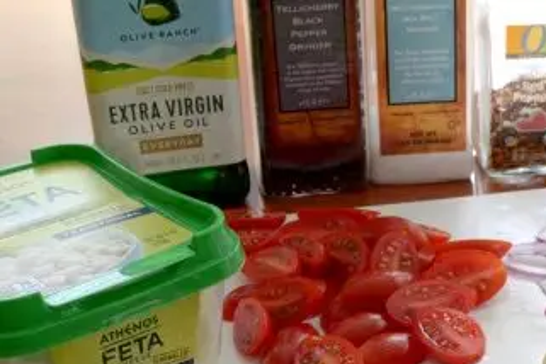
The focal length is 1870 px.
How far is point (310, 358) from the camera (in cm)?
71.1
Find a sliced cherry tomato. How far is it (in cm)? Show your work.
Position in the image: (283, 298)
Edges: (225, 300), (324, 300)
Size in the image = 324 - 225 = 99 px
Real size ≈ 4.0 cm
Distance from the camera = focal length · real size / size in the image = 1870 · 4.0 / 99 = 75.6 cm
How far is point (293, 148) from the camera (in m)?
0.87
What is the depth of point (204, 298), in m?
0.68
